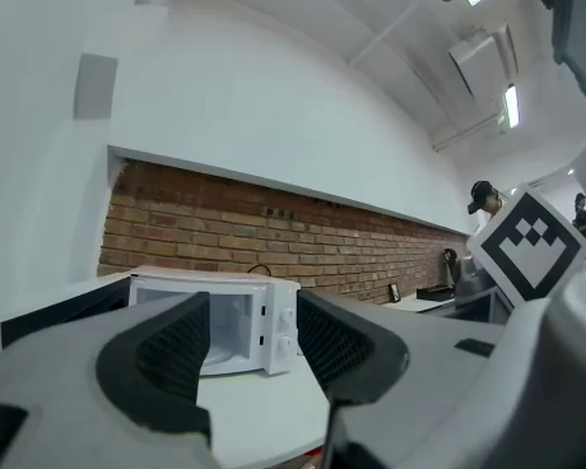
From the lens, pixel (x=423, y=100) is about 221 cm away.
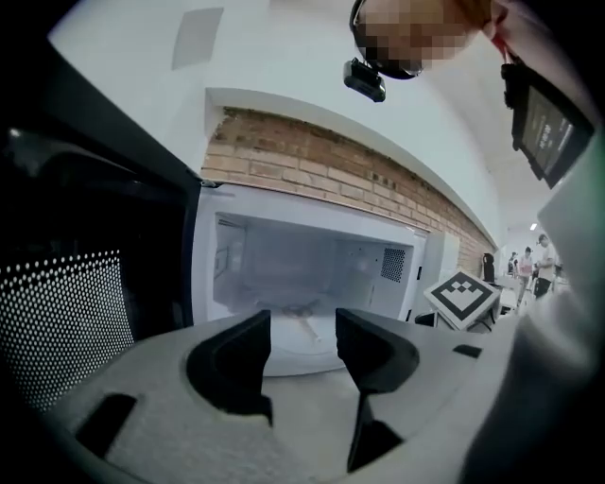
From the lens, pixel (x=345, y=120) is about 42 cm away.
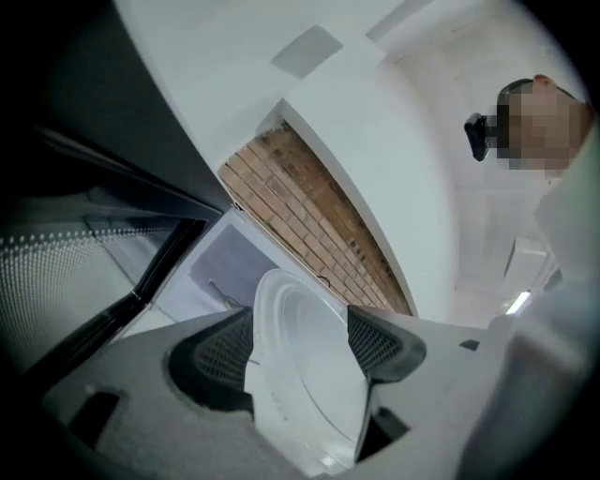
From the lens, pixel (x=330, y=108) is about 45 cm away.
